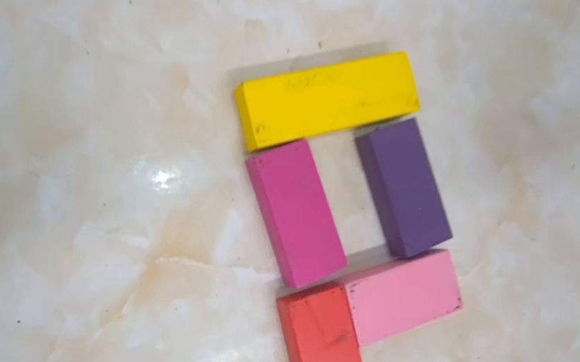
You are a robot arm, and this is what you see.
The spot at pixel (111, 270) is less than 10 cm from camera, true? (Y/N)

N

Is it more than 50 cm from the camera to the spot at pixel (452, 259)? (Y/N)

N

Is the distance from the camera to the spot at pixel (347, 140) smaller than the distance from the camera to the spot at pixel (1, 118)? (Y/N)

N

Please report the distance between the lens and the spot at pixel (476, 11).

29.1 cm

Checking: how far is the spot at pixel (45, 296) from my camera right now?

18.7 cm

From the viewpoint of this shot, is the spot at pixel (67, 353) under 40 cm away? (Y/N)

Y

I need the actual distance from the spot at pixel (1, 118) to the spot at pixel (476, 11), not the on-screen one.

26.1 cm

